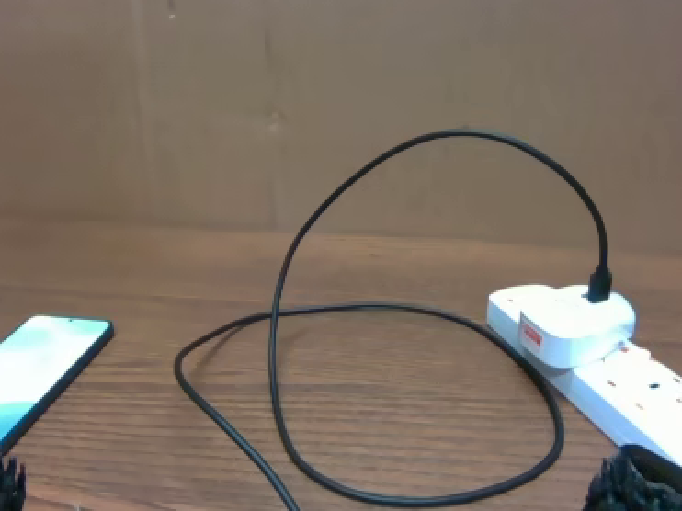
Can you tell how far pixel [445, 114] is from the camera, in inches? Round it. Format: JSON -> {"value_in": 23}
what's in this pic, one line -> A black cable plugged into a white adapter on a power strip, looped over a wooden surface with a phone lying off to the left.
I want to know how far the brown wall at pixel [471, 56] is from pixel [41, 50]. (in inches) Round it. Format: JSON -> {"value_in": 17}
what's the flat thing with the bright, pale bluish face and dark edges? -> A phone
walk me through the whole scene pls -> A phone with its screen lit lies on a wooden surface at the left, and a white power strip with a white plug adapter is at the right. A black cable runs from the adapter, arches up and loops across the middle of the surface. Behind it all is a plain brown backdrop, and dark gripper tips show at the bottom corners.
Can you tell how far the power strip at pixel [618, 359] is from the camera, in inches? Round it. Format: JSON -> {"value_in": 15}
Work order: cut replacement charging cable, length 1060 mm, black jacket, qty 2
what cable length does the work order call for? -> The work order calls for a length of 1060 mm.
